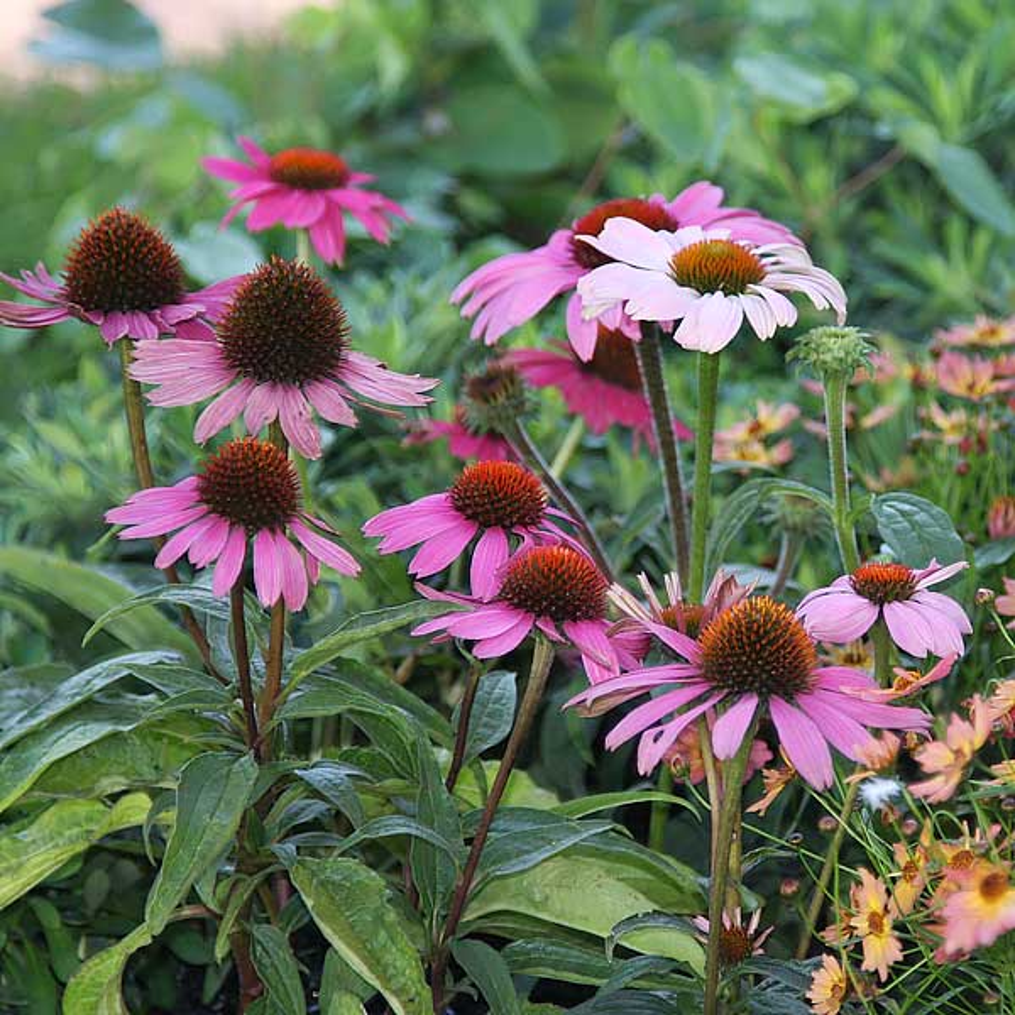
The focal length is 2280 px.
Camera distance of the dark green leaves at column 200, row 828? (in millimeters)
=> 615 millimeters
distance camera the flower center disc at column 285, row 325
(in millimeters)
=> 644 millimeters
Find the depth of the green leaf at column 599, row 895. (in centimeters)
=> 69.4 centimeters
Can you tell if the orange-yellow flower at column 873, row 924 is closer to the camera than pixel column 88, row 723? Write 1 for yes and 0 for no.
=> 1
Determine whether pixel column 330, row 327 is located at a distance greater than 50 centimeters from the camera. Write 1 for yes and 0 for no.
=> 1
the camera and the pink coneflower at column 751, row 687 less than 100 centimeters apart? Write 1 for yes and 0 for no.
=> 1
